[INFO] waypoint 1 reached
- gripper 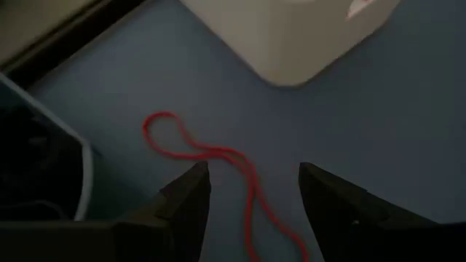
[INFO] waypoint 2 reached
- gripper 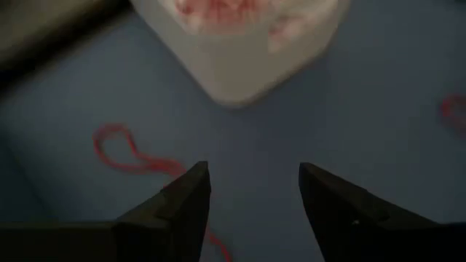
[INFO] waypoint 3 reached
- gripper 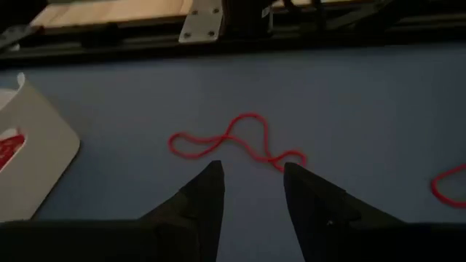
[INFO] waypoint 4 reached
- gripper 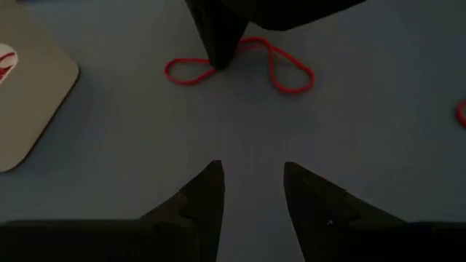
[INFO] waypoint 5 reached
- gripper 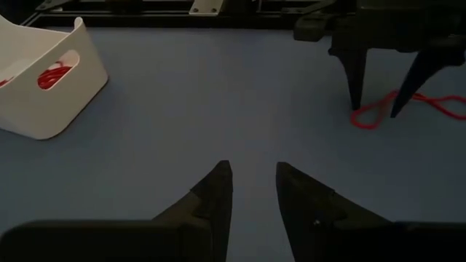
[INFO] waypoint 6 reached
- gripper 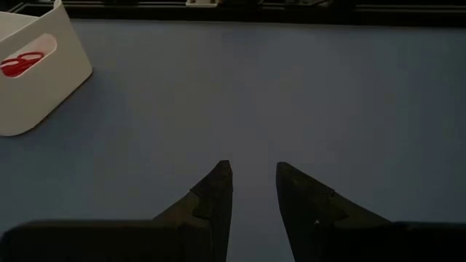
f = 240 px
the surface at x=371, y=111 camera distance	0.229 m
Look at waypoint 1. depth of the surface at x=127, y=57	0.217 m
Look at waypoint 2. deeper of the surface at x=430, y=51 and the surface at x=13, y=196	The surface at x=430, y=51
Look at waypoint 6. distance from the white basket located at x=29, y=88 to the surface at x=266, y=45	0.261 m
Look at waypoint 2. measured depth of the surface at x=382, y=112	0.182 m
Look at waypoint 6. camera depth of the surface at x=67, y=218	0.182 m
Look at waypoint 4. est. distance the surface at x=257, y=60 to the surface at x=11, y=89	0.195 m
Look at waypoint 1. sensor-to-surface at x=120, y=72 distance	0.210 m
